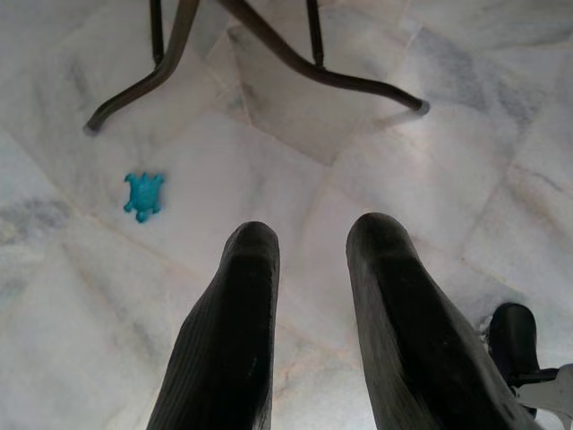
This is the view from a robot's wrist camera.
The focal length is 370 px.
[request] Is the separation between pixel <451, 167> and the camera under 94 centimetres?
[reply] Yes
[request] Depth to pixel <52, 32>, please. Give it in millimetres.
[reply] 712 millimetres
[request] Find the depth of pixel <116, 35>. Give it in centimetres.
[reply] 69.8 centimetres
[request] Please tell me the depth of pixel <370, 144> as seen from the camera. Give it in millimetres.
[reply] 641 millimetres
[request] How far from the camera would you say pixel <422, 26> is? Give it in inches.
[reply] 26.3 inches
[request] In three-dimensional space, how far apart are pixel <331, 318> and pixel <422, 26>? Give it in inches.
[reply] 21.9 inches
